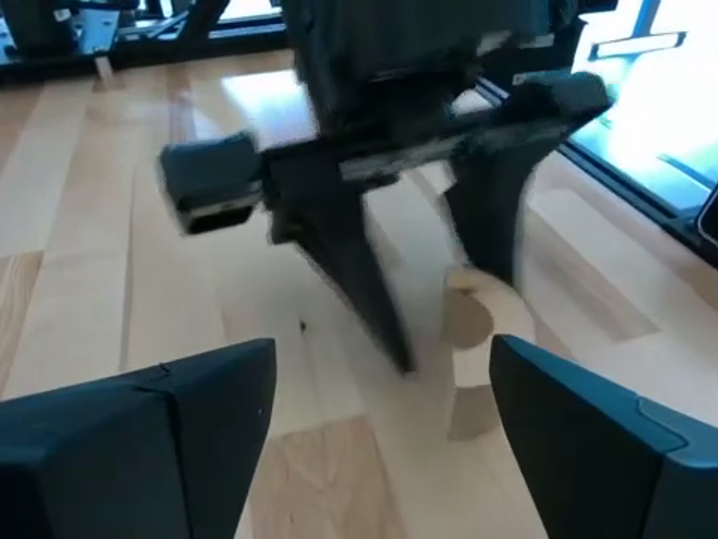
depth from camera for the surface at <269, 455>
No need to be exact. Maybe 0.16m.
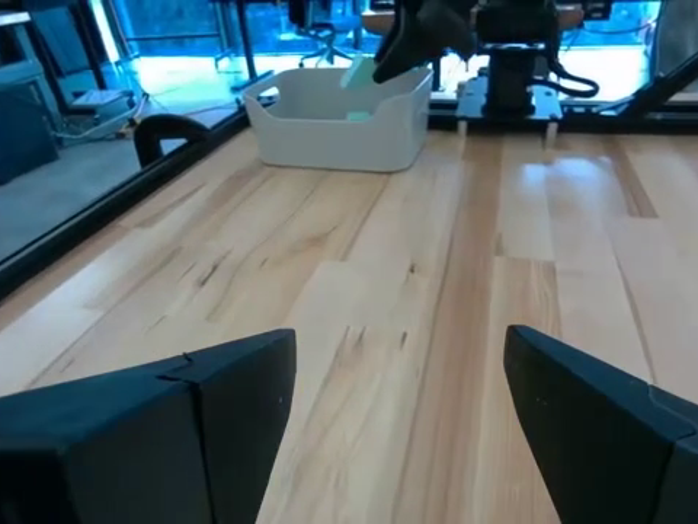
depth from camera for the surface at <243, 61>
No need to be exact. Maybe 4.22m.
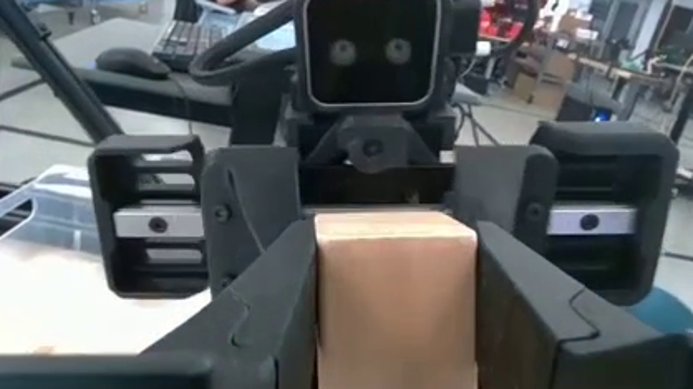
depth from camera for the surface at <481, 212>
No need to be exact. Maybe 0.16m.
